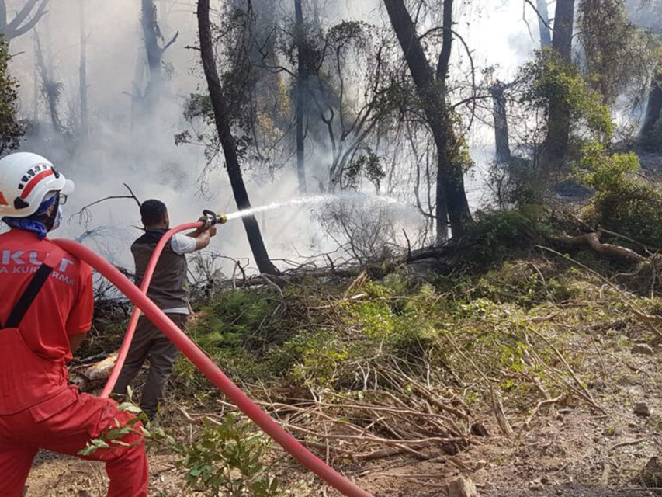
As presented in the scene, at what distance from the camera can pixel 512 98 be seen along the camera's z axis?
476 inches

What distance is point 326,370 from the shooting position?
4634 millimetres

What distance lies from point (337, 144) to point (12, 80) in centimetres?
1032

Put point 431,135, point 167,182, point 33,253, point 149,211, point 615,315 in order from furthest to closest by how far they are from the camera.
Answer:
point 167,182 > point 431,135 > point 615,315 > point 149,211 > point 33,253

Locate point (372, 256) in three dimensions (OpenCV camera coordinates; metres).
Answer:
(0.66, 0.13, 9.36)

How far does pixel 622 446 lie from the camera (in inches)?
127

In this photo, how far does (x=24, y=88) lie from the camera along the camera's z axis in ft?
62.5

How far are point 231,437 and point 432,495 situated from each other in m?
1.15

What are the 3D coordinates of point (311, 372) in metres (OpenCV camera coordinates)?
(-0.15, 0.98, 4.68)

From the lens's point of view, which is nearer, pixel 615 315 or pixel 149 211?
pixel 149 211

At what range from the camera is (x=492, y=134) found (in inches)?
537

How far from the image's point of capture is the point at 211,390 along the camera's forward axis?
4.97 m

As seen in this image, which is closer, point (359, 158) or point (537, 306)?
point (537, 306)

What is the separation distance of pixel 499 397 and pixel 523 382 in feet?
1.19

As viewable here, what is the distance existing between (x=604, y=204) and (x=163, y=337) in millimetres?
7833

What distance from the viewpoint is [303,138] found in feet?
55.9

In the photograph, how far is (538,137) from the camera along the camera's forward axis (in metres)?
12.2

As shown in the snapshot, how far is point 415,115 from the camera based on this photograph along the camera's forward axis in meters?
11.6

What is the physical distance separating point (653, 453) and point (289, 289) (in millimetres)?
4600

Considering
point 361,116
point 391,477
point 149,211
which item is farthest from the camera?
point 361,116

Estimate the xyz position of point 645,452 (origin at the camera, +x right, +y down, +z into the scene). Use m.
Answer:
(1.67, 1.08, 3.12)

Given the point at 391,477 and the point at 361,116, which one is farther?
the point at 361,116

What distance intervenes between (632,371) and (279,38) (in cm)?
1322
